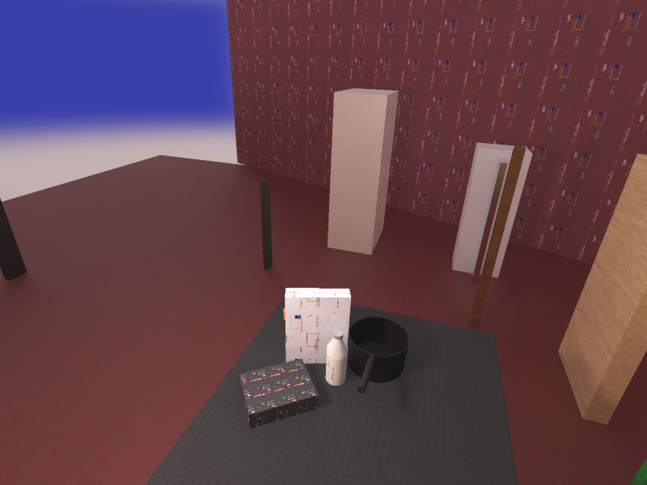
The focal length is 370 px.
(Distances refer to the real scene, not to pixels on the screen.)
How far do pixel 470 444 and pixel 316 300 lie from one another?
22.94 inches

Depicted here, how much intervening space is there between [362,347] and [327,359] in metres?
0.223

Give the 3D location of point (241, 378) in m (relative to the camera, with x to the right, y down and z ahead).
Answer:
(-0.249, 0.414, 1.124)

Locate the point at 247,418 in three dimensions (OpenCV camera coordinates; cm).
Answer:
(-21.5, 50.0, 105.2)

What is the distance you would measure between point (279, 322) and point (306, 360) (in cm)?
25.0

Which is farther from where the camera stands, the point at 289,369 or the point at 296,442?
the point at 289,369

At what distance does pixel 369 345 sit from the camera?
135.3 centimetres

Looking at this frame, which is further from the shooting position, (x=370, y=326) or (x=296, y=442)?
(x=370, y=326)

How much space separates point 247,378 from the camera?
3.691ft

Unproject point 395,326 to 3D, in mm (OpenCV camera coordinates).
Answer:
(253, 295, 1306)

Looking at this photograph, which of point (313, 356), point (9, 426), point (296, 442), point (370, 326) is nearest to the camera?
point (296, 442)

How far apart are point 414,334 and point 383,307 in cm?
130.7

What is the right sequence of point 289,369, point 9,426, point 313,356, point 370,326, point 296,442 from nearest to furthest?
point 296,442
point 289,369
point 313,356
point 370,326
point 9,426

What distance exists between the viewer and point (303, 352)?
124.5cm

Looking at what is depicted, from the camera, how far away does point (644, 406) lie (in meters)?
1.987

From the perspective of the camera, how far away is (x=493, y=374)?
4.101ft

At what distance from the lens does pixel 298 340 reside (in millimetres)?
1223

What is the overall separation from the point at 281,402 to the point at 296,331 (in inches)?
8.93

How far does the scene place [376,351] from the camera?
132.8 cm

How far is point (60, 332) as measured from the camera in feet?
7.746

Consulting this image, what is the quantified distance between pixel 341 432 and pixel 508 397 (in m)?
1.404

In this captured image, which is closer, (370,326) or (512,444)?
(370,326)

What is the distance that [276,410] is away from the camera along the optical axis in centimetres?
104.1
